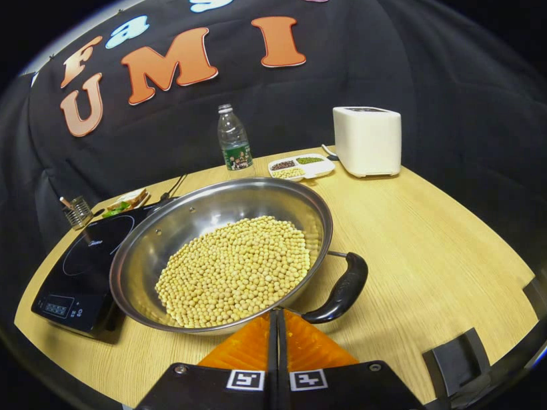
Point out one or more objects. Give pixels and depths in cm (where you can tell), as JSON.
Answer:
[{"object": "pot", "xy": [221, 253], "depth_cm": 26.5}, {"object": "induction cooktop", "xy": [81, 269]}]

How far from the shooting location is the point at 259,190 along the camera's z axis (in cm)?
30.9

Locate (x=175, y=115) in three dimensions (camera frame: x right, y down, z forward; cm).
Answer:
(-33.1, -35.4, 61.9)

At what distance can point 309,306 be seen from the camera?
18.1 cm

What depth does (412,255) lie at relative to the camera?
0.209 metres

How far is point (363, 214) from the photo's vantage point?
0.305 m

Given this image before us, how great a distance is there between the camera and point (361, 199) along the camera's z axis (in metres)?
0.345

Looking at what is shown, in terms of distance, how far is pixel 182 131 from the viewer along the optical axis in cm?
65.3

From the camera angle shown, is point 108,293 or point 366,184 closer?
point 108,293

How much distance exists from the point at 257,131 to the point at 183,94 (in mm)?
305

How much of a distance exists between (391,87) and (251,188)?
69.2 centimetres

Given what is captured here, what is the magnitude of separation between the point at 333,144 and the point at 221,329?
2.484 feet

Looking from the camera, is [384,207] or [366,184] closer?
[384,207]

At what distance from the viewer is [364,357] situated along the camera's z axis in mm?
119

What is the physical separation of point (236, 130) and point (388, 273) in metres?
0.380

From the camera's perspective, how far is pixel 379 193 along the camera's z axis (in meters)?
0.351

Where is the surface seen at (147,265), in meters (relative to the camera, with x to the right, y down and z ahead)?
(-0.168, 0.086, 0.236)

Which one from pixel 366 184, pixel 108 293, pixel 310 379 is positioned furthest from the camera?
pixel 366 184
